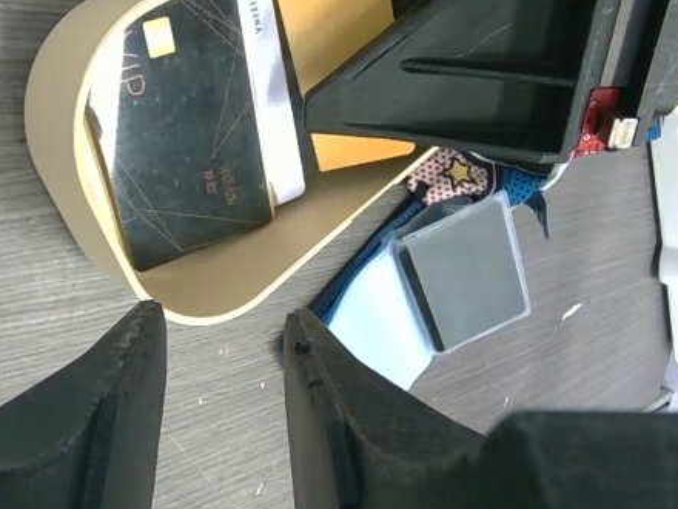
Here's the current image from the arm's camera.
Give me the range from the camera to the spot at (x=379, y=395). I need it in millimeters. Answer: Around 92mm.
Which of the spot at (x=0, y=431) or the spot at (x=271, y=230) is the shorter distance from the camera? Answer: The spot at (x=0, y=431), by the look of it.
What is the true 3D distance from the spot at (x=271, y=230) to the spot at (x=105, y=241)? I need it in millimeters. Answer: ~75mm
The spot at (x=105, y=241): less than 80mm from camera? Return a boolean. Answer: false
